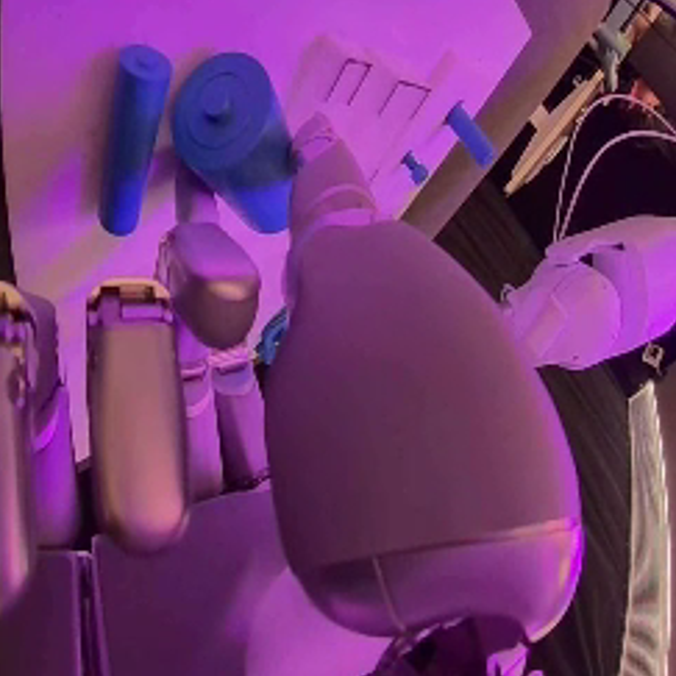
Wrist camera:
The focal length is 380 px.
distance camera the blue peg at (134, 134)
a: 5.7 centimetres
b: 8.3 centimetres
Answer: b: 8.3 centimetres
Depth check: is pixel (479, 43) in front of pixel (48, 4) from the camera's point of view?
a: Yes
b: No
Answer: b: No
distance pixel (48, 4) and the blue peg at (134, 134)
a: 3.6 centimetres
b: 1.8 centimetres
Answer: a: 3.6 centimetres
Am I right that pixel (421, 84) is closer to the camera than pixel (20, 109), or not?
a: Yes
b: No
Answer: b: No
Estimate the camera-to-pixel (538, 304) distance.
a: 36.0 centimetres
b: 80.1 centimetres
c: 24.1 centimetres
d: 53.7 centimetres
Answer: a: 36.0 centimetres
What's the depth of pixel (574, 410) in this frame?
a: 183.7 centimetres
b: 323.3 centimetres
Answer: a: 183.7 centimetres
